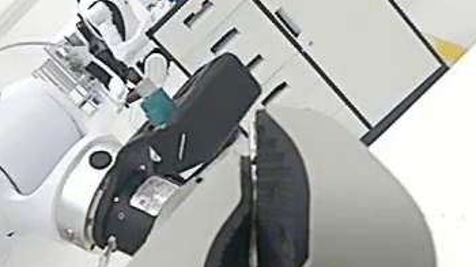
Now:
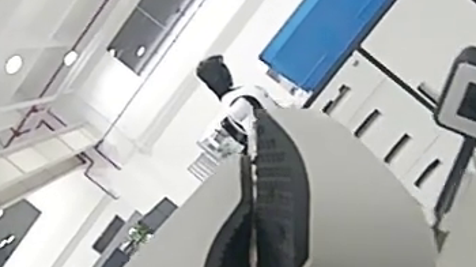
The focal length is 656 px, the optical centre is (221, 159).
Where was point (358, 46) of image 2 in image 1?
out of view
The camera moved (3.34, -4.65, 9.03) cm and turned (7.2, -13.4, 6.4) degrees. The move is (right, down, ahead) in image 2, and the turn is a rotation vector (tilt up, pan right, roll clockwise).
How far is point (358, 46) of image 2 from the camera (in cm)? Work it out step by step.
Same point in image 1: out of view, so can't triangulate
Depth ≈ 202.2 cm
